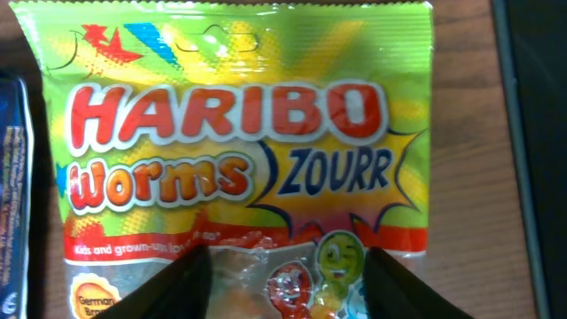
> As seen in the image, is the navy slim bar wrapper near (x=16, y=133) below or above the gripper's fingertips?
The navy slim bar wrapper near (x=16, y=133) appears above the gripper's fingertips in the image.
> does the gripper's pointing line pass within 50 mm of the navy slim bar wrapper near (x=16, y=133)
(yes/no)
no
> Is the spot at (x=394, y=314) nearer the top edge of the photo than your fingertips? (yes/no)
No.
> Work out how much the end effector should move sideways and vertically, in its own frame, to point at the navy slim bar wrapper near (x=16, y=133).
Shift 9.4 cm left and 3.7 cm up.
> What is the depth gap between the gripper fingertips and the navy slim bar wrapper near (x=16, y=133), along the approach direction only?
2.3 cm from the fingertips.
